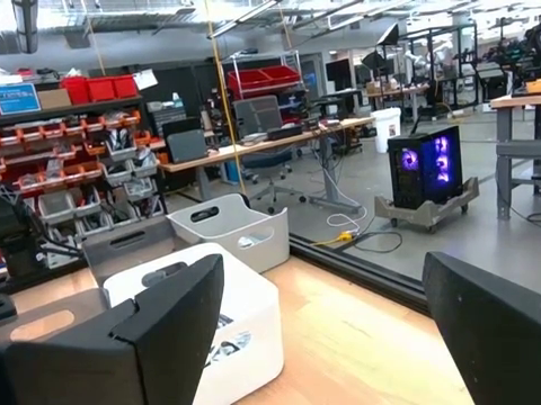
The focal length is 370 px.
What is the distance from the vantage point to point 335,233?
8.231 ft

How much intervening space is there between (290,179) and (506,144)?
2225mm

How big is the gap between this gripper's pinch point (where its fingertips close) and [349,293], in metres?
0.358

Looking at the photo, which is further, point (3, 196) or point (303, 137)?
point (303, 137)

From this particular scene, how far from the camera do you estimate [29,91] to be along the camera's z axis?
64.54 inches

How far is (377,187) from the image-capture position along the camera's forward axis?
3.243 meters

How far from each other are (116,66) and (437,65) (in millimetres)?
3647

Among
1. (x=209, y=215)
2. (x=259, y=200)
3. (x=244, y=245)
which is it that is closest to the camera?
(x=244, y=245)

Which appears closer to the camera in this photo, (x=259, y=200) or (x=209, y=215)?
(x=209, y=215)

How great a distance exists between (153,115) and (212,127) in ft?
2.204

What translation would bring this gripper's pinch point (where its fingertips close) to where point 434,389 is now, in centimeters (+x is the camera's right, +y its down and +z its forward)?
(11.6, 13.2, 17.6)

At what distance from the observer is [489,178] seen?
113.63 inches

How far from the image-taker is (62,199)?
181.4 centimetres

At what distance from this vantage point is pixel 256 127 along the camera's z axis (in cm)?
260.8

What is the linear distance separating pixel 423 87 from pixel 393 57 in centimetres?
49.2

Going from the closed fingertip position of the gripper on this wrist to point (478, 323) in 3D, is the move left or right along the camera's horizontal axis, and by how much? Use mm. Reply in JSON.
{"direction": "right", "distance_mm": 31}

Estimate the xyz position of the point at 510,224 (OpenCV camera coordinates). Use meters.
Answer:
(1.462, 0.133, 2.151)

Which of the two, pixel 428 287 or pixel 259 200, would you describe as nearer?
pixel 428 287

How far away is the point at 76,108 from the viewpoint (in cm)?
172.0

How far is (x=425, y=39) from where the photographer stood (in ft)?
13.827

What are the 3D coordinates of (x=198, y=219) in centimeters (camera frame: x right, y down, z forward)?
(-12.8, 3.1, 66.1)

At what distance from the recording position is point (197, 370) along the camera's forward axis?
0.087 m

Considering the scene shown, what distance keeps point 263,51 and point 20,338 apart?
4.394m

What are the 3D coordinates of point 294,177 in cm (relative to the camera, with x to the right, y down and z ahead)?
(26.9, -27.8, 399.5)

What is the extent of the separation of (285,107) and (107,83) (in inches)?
64.78

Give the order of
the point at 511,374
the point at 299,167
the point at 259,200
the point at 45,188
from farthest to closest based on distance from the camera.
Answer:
the point at 299,167
the point at 259,200
the point at 45,188
the point at 511,374

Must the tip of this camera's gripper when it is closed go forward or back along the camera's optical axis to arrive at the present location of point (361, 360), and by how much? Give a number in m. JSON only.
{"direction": "forward", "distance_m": 0.223}
